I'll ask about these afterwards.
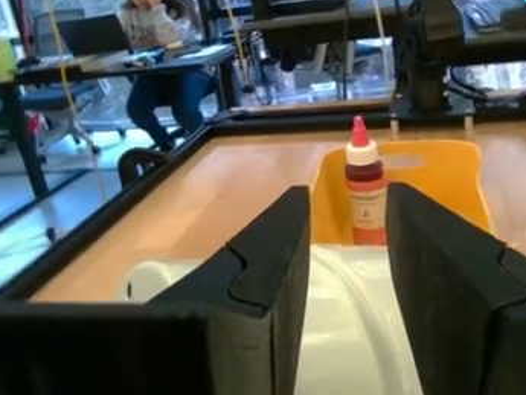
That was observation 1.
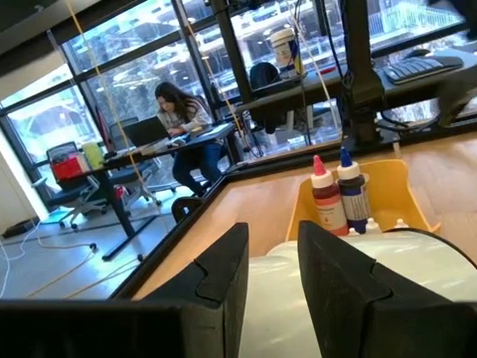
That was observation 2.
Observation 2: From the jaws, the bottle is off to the right as seen in the photo.
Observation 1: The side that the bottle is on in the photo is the right.
